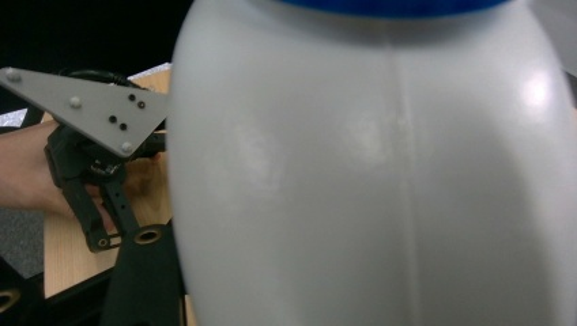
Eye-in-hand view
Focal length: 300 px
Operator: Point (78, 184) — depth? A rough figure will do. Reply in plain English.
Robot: Estimated at 204mm.
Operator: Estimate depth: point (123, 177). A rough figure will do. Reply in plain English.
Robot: Depth: 229mm.
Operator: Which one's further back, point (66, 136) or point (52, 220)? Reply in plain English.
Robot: It's point (52, 220).
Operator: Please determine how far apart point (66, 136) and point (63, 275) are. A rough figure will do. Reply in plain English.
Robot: ~134mm
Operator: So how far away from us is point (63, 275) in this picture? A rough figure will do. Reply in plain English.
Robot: The camera is 248mm from point (63, 275).
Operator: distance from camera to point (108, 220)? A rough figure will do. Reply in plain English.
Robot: 223mm, roughly.
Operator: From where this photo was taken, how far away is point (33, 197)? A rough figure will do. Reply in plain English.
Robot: Roughly 222mm from the viewpoint.
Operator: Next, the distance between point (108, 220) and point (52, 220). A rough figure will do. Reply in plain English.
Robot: Close to 102mm.
